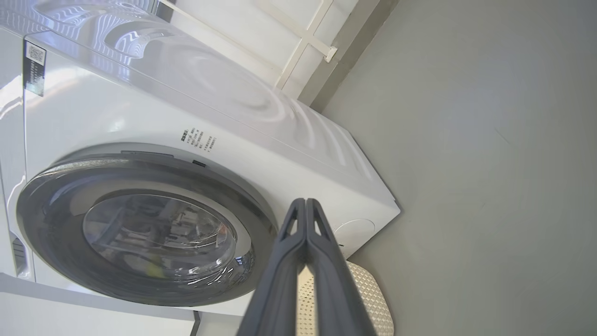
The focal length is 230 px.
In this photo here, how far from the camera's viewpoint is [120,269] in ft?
1.64

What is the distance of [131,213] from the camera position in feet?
1.38

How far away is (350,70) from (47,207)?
102.0cm

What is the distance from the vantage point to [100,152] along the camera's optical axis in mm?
313

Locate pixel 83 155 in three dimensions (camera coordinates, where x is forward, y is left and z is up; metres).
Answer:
(0.318, 0.309, 0.014)

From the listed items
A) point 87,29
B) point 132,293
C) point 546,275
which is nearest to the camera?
point 546,275

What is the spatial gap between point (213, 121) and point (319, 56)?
0.89 m

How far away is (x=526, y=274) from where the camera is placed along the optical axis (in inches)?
11.56

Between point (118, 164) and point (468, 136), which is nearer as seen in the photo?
point (118, 164)

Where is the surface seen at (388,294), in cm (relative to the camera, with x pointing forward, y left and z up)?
(46.9, -18.9, -27.0)

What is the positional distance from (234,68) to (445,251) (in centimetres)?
60.4

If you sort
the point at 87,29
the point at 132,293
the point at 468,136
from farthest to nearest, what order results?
the point at 132,293, the point at 468,136, the point at 87,29

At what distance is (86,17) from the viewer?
1.151 ft

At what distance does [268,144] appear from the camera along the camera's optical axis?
1.252ft

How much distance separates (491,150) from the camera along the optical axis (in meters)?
0.40

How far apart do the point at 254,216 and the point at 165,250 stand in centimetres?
28.9

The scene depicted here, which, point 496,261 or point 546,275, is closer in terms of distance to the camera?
point 546,275

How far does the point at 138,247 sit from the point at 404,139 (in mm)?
679

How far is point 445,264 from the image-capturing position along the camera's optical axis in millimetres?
391

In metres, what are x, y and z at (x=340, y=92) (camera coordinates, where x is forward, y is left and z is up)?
(1.002, -0.188, 0.318)

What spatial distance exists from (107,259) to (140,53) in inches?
16.78

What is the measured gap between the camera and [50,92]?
27.5cm
